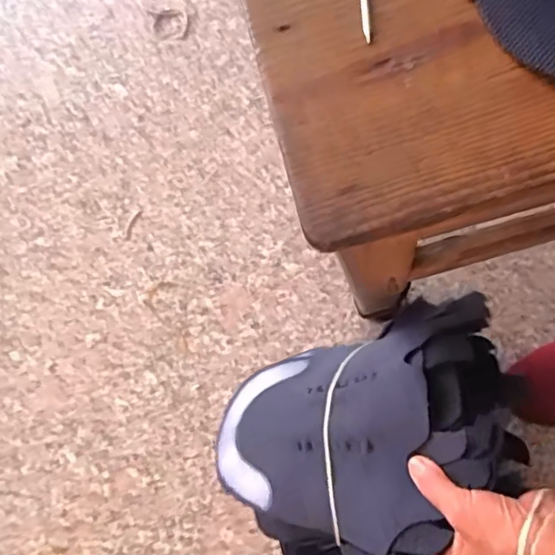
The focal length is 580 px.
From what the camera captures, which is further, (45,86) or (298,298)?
(45,86)

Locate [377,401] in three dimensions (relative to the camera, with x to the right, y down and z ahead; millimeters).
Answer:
(86, 103, 477)

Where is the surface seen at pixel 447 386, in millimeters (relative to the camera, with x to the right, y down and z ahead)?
(141, 88, 458)

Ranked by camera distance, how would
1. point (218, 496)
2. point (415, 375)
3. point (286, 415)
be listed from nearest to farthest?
point (415, 375) → point (286, 415) → point (218, 496)

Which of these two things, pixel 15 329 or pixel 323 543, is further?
pixel 15 329

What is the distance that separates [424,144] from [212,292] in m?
0.474

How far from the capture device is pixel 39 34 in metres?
0.806

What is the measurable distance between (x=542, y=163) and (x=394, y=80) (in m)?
0.080

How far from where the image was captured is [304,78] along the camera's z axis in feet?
0.898

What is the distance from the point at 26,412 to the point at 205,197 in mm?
314

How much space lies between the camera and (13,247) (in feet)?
2.503

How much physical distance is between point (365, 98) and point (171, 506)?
550mm

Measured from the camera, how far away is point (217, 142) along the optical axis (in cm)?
73.3

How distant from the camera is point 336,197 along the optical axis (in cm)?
26.2

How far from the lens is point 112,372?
71.4cm

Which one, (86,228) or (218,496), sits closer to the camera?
(218,496)

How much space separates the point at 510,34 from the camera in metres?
0.259

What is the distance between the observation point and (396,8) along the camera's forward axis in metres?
0.271

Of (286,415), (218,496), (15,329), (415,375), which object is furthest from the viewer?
(15,329)

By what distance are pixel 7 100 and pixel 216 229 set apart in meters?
0.318

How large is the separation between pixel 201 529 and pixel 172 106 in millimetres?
497

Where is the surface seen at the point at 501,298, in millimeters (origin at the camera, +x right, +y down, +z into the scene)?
(264, 24, 640)

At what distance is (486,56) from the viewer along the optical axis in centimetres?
25.9
